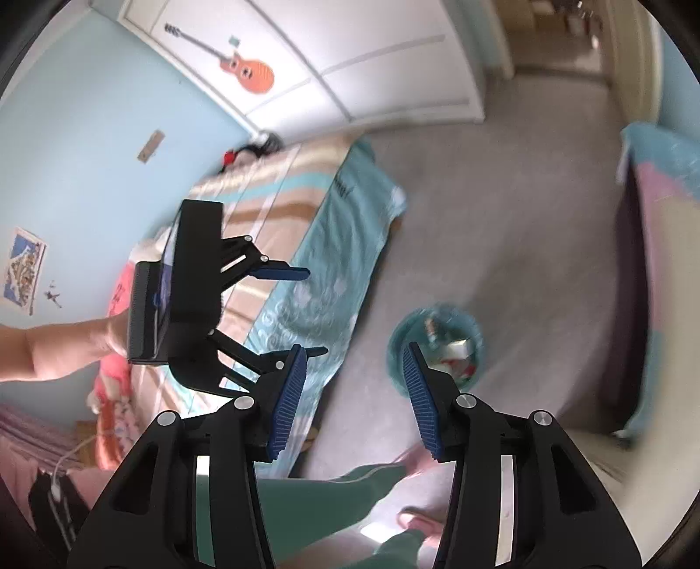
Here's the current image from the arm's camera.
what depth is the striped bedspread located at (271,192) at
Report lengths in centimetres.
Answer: The depth is 89.2 centimetres.
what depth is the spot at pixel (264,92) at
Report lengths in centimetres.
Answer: The depth is 140.8 centimetres.
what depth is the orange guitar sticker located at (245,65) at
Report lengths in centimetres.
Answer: The depth is 118.3 centimetres.
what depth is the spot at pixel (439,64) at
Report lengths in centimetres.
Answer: The depth is 90.1 centimetres.
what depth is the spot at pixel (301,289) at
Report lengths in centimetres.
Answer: The depth is 71.1 centimetres.
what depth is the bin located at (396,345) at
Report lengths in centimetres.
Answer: The depth is 67.3 centimetres.
